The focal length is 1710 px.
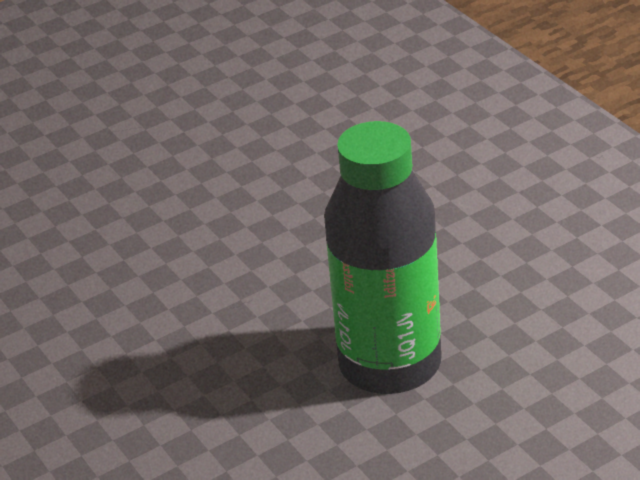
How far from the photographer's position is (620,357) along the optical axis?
76.3 cm

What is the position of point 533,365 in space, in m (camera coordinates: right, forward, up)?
(0.095, 0.763, -0.056)

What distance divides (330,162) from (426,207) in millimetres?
187

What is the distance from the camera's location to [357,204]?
2.303 ft

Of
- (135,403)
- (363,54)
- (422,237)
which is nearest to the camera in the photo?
(422,237)

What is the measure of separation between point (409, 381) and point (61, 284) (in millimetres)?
188

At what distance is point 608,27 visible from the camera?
8.773 ft

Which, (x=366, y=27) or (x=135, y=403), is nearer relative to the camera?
(x=135, y=403)

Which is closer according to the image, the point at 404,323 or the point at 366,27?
the point at 404,323

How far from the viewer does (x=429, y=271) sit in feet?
2.38

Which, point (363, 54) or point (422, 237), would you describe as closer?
point (422, 237)

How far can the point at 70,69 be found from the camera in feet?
3.23

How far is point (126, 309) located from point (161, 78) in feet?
0.65

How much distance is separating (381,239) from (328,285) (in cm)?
11.8

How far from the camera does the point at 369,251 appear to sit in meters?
0.71

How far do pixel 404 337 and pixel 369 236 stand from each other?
0.187ft

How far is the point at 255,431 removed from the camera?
29.33 inches

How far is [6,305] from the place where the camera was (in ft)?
2.71

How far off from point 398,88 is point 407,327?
0.24 m

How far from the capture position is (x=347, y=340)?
747 mm

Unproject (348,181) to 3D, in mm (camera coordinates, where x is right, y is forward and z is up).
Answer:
(12, 700, 24)

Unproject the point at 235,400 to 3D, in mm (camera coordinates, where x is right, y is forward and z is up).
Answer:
(-38, 761, -71)

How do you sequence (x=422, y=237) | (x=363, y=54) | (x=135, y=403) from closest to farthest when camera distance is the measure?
(x=422, y=237) < (x=135, y=403) < (x=363, y=54)
